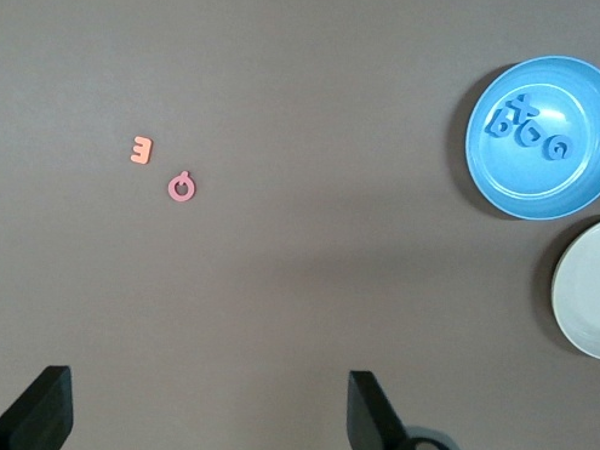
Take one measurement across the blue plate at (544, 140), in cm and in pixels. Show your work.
Physical size ≈ 19.6 cm
Opposite edges: (544, 57), (544, 218)
Apparent size = 218 - 57 = 161 px
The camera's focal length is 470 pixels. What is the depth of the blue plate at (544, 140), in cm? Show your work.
Distance from the camera = focal length · physical size / apparent size = 470 · 19.6 / 161 = 57.2 cm
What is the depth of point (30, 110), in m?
0.589
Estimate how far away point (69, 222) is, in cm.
60.9
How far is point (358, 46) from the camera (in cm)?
57.8
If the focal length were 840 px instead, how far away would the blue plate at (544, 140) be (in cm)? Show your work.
Distance from the camera = focal length · physical size / apparent size = 840 · 19.6 / 161 = 102.3 cm
